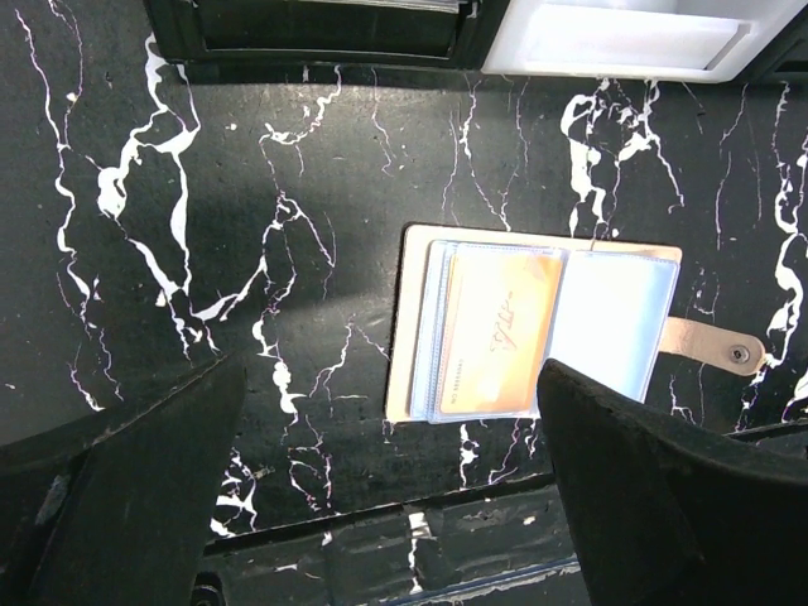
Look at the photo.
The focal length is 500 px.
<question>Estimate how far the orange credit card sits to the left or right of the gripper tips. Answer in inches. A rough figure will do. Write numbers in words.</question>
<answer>right by two inches</answer>
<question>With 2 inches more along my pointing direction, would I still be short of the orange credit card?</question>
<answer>yes</answer>
